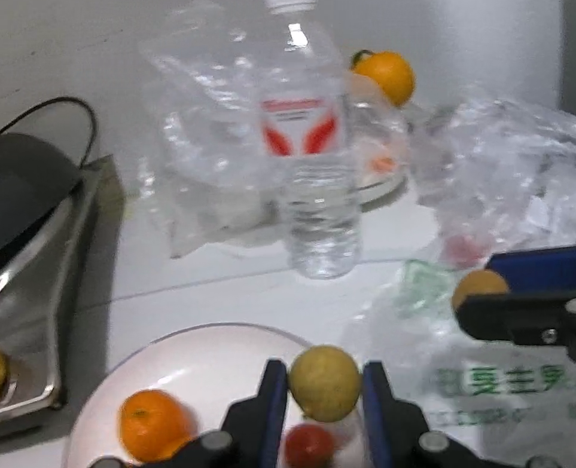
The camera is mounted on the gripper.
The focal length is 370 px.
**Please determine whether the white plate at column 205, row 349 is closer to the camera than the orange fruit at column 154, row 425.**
No

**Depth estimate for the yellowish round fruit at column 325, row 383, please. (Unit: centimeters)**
~10.7 centimeters

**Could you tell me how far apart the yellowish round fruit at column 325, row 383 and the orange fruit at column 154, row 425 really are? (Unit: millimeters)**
~109 millimeters

